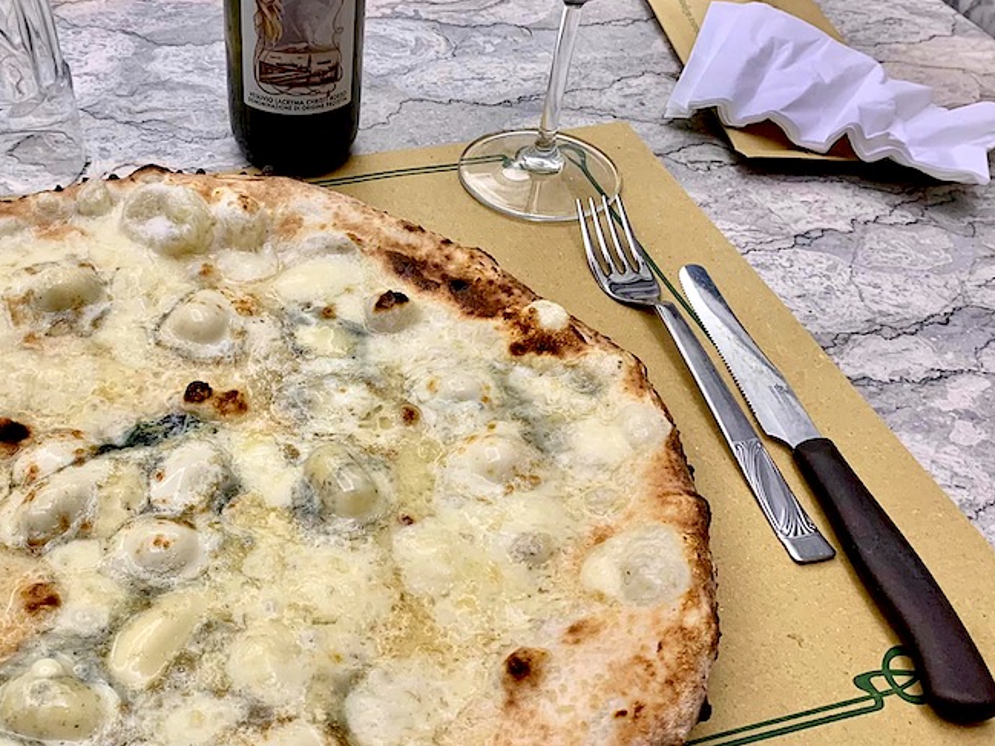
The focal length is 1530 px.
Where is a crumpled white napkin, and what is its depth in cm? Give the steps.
Pixel: (831, 95)
Endpoints: (693, 49), (994, 147)
Apparent span = √((994 - 693)² + (147 - 49)²) = 317 px
Actual span ≈ 14.9 cm
Depth = focal length × actual span / apparent span = 1530 × 14.9 / 317 = 71.9 cm
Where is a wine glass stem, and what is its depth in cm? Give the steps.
Pixel: (555, 95)
Endpoints: (541, 169), (574, 3)
Apparent span = √((574 - 541)² + (169 - 3)²) = 169 px
Actual span ≈ 7.6 cm
Depth = focal length × actual span / apparent span = 1530 × 7.6 / 169 = 68.8 cm
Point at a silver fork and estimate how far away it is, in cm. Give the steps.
Pixel: (710, 383)
Endpoints: (581, 206), (820, 561)
Apparent span = √((820 - 581)² + (561 - 206)²) = 428 px
Actual span ≈ 16.0 cm
Depth = focal length × actual span / apparent span = 1530 × 16.0 / 428 = 57.2 cm
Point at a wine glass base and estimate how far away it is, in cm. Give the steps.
Pixel: (534, 181)
Endpoints: (459, 169), (620, 184)
Apparent span = √((620 - 459)² + (184 - 169)²) = 162 px
Actual span ≈ 7.4 cm
Depth = focal length × actual span / apparent span = 1530 × 7.4 / 162 = 69.9 cm
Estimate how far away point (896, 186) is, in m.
0.719
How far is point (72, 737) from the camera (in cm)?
45.0
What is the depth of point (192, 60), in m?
0.798
